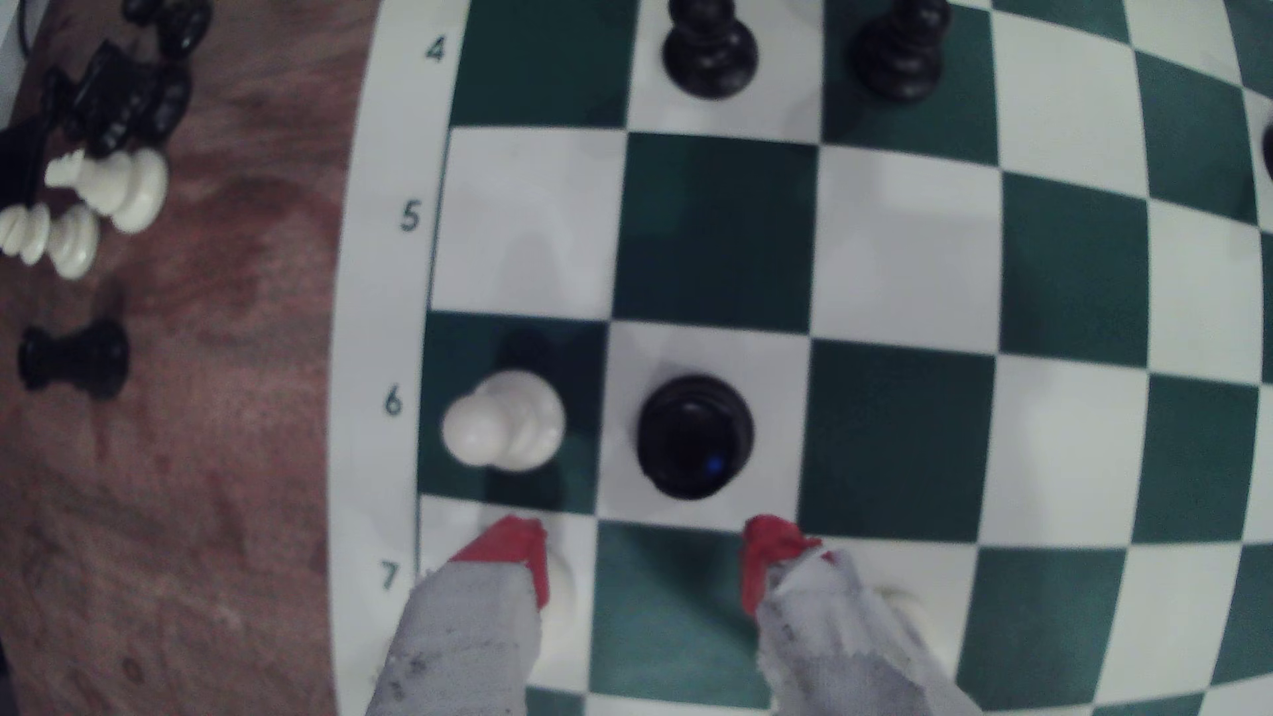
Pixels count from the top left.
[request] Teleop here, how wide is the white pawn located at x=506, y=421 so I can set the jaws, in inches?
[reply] The estimated width of the white pawn located at x=506, y=421 is 0.7 in.
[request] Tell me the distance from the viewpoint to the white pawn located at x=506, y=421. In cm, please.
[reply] The white pawn located at x=506, y=421 appears at a camera distance of 12.5 cm.
